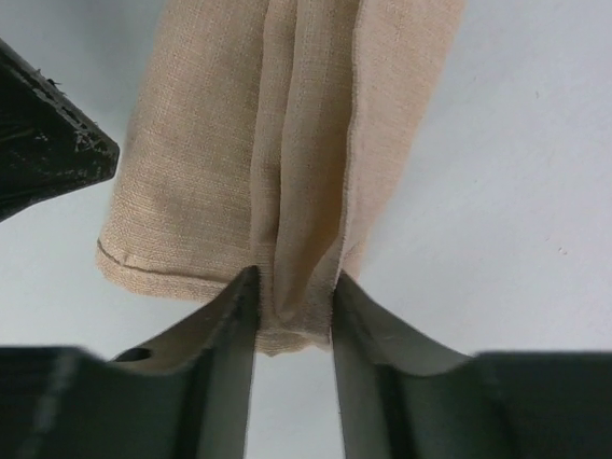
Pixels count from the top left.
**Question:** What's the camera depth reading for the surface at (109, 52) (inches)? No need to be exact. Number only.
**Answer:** 6

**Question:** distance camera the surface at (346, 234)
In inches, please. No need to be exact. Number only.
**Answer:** 6

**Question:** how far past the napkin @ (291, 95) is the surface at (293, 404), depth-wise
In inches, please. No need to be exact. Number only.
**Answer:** 3

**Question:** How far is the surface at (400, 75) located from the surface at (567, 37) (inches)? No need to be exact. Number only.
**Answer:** 4

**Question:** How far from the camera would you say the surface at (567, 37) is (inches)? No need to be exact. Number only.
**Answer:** 7

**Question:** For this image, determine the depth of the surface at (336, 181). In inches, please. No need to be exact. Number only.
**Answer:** 6

